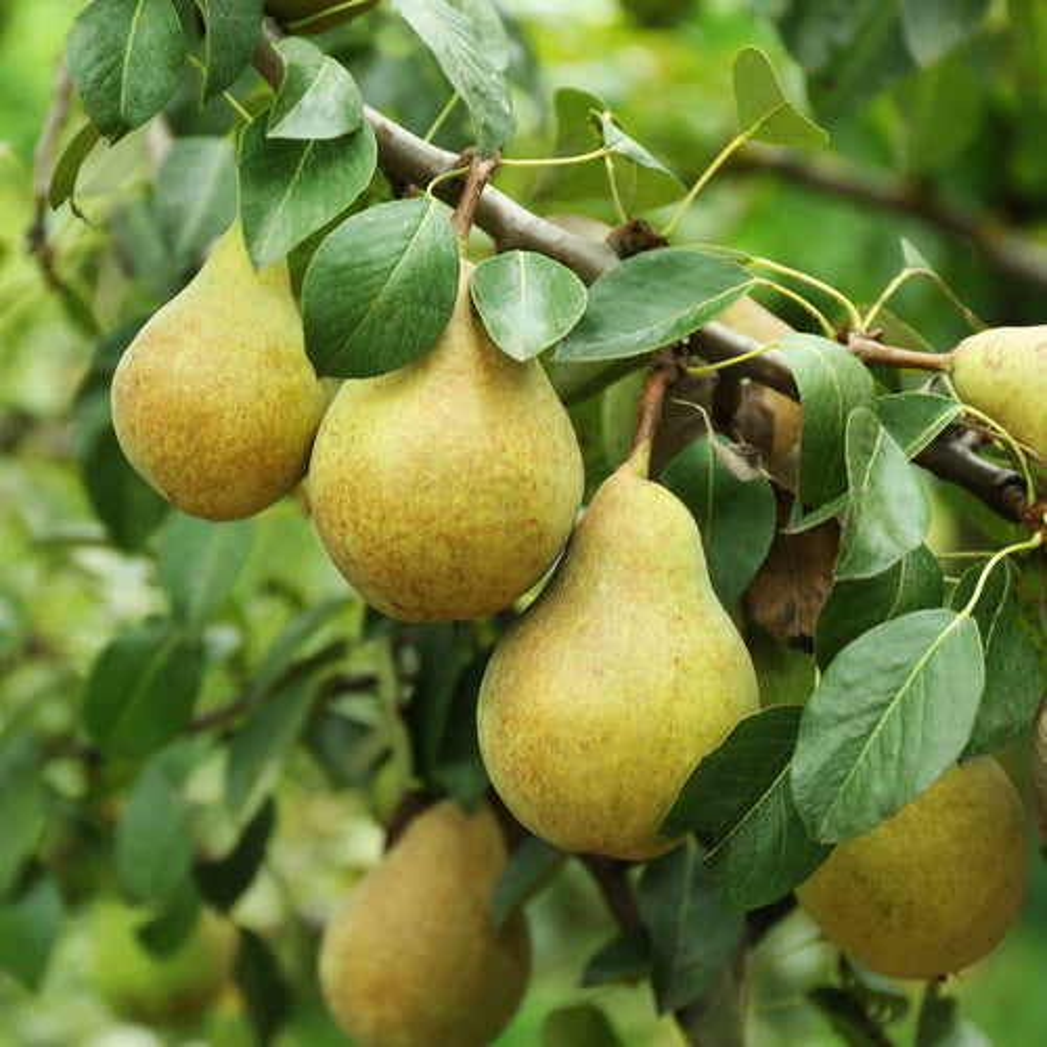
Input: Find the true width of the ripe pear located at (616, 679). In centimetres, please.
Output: 6.7 cm
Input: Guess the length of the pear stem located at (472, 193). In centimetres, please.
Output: 2.6 cm
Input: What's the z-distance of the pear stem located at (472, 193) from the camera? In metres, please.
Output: 0.569 m
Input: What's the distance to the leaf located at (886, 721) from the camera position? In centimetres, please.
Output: 51.9 cm
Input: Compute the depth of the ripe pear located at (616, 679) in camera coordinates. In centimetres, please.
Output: 53.6 cm
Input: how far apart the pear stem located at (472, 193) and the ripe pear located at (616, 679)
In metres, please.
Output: 0.134 m
